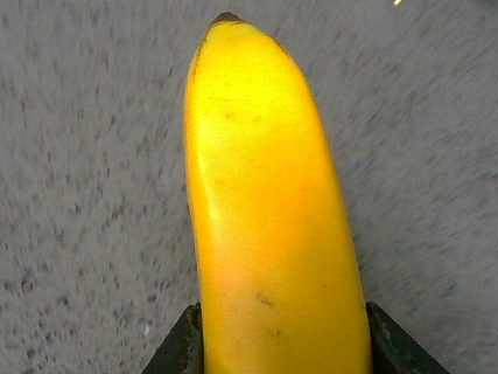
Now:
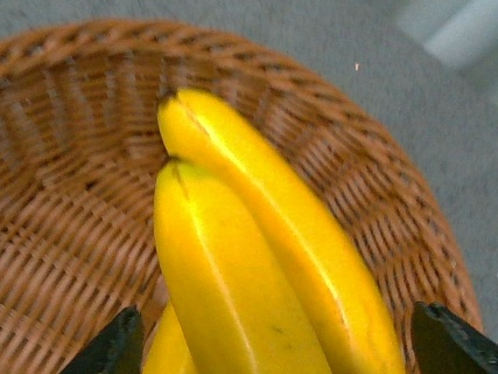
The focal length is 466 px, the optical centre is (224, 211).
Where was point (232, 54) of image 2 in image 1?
out of view
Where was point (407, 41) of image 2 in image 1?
out of view
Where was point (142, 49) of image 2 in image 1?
out of view
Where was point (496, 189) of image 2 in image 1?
out of view
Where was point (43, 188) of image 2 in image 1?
out of view
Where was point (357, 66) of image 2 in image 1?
out of view
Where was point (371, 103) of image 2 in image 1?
out of view
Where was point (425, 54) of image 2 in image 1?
out of view
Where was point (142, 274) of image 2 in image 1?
out of view
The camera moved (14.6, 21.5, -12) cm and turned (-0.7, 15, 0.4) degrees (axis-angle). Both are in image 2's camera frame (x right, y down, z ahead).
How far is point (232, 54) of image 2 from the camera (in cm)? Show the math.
Same point in image 1: out of view, so can't triangulate
Depth ≈ 21.1 cm
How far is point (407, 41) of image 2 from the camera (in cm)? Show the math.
Same point in image 1: out of view, so can't triangulate
Depth ≈ 39.0 cm
